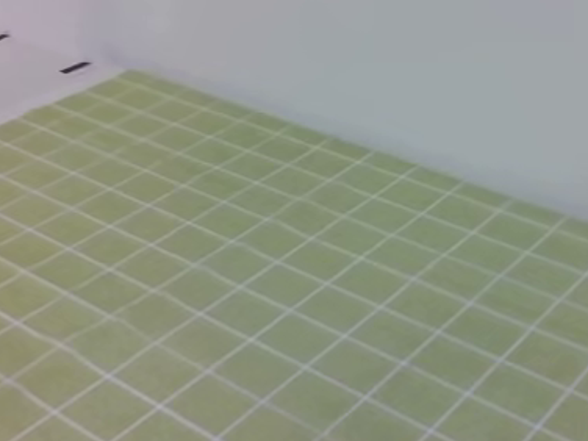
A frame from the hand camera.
Of the two, the surface at (213,315) and the surface at (432,211), which is closest to the camera?
Answer: The surface at (213,315) is in front.
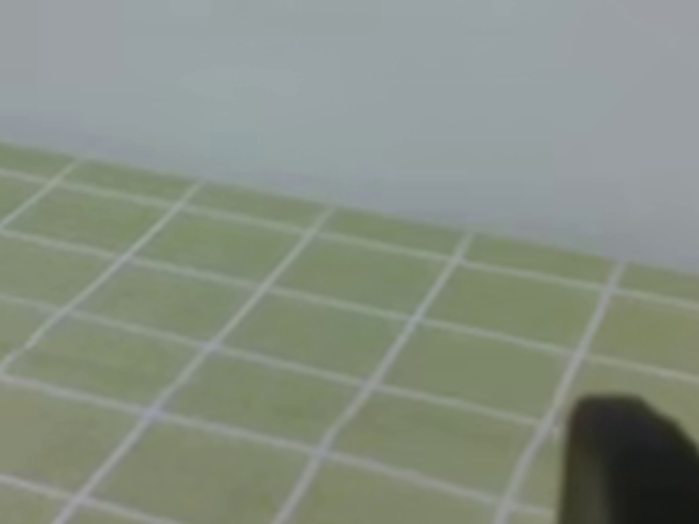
Of the two, the surface at (9,498) and the surface at (630,41), which is closest to the camera?
Answer: The surface at (9,498) is in front.
